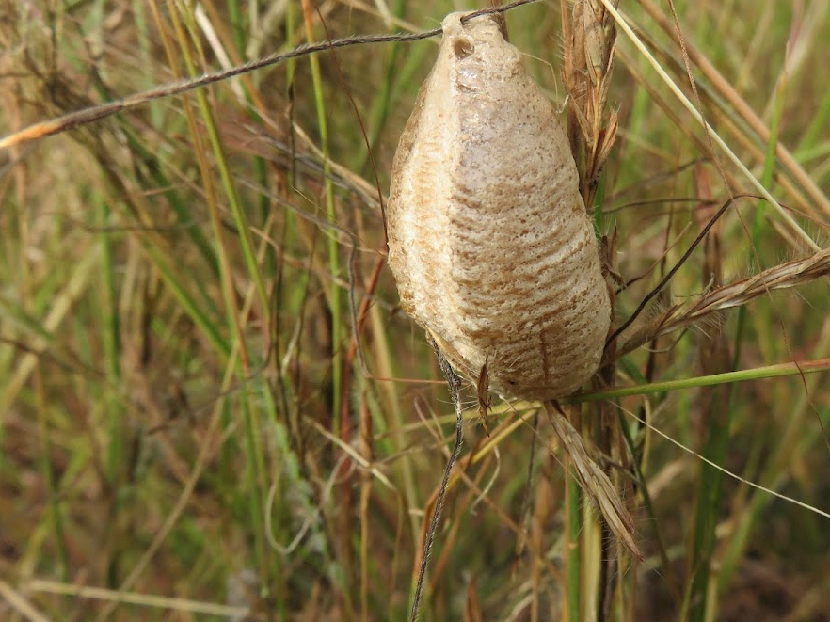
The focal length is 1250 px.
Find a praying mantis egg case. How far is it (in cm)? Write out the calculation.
Pixel: (495, 224)
Edges: (451, 17), (533, 396)
Span in pixels = √((533 - 451)² + (396 - 17)²) = 388 px
True span ≈ 3.7 cm
Depth = focal length × true span / span in pixels = 1250 × 3.7 / 388 = 11.9 cm
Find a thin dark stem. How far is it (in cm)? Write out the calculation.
Pixel: (670, 272)
Edges: (607, 345), (733, 196)
Span in pixels = √((733 - 607)² + (345 - 196)²) = 195 px
True span ≈ 2.1 cm
Depth = focal length × true span / span in pixels = 1250 × 2.1 / 195 = 13.5 cm
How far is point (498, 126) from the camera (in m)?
0.12
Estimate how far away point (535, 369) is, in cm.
12.5
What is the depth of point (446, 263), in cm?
12.0
